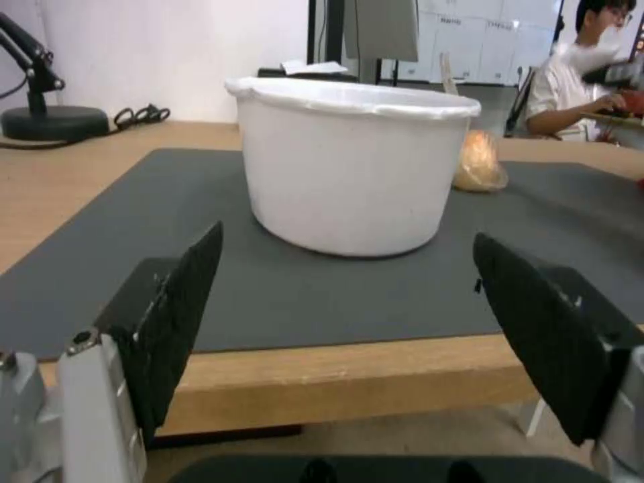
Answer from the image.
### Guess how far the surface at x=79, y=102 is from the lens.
About 27.8 inches.

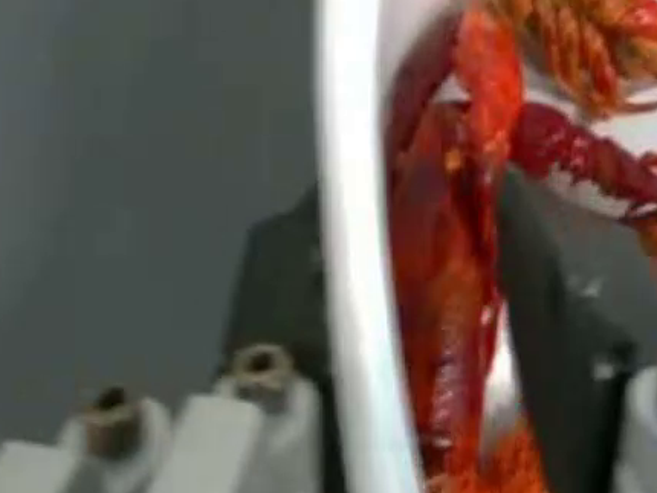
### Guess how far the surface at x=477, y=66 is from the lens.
About 5.4 inches.

